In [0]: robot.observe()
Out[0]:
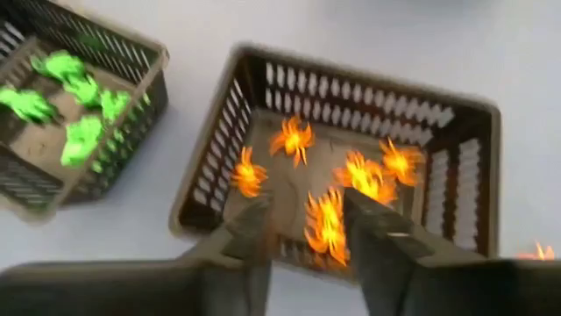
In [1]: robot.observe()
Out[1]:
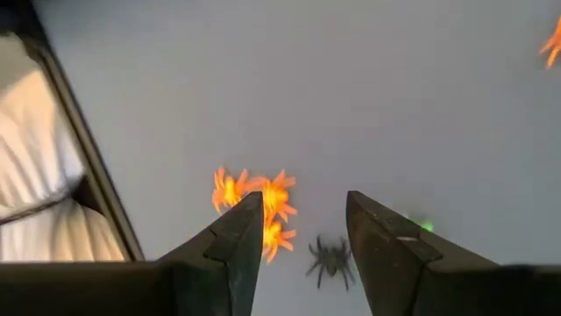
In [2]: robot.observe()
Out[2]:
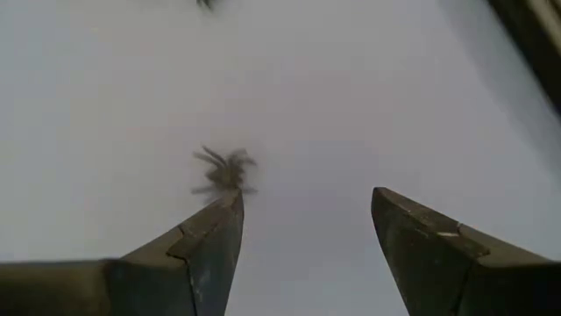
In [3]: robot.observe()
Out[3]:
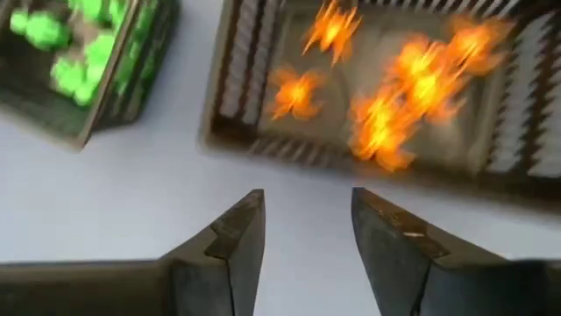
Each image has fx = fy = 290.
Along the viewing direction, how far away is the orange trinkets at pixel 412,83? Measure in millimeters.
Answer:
157
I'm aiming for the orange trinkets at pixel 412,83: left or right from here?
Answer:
right
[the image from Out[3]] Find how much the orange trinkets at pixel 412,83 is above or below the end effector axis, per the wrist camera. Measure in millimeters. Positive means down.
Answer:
-39
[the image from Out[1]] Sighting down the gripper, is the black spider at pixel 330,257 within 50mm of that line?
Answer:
No
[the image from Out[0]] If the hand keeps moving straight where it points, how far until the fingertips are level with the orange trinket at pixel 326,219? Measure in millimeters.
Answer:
61
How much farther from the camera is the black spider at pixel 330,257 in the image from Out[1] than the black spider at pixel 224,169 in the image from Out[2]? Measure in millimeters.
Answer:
26
